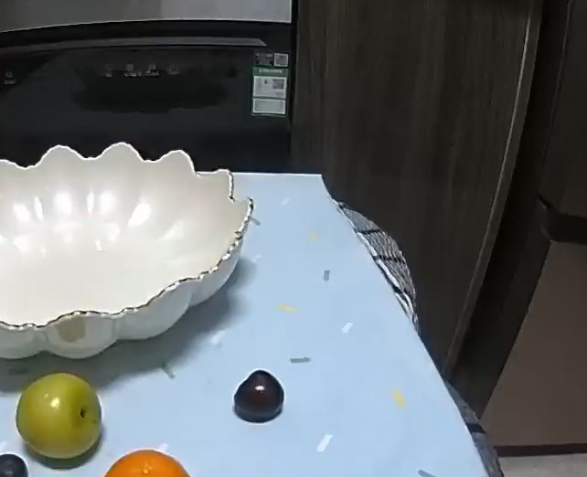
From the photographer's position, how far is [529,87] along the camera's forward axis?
723mm

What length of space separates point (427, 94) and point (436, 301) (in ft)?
1.099

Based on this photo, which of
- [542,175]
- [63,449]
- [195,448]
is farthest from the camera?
[542,175]

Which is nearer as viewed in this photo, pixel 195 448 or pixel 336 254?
pixel 195 448

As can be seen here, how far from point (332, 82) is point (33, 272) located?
44.4 centimetres

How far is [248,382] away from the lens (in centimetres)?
32.4

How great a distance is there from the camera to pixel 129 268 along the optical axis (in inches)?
17.70

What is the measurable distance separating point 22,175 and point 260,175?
26.1cm

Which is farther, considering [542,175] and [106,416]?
[542,175]

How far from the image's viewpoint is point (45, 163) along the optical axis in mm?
503

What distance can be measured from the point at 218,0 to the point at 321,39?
13.2 cm

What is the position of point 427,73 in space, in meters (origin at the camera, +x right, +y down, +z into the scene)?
(0.181, -0.218, 0.707)

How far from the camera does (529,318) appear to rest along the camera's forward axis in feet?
2.500

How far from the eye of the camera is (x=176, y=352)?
373 millimetres

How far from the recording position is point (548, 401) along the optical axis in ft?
2.815

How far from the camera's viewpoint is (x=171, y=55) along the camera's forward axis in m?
0.662

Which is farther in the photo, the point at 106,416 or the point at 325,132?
the point at 325,132

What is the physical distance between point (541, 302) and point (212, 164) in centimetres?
49.5

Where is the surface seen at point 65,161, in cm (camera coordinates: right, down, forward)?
(-21.5, -8.0, 51.0)

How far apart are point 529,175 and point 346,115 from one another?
0.906 feet

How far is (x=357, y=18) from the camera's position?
66.6cm

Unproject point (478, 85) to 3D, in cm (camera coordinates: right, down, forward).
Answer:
(25.6, -21.1, 72.0)

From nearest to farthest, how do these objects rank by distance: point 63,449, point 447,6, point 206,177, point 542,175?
point 63,449, point 206,177, point 447,6, point 542,175
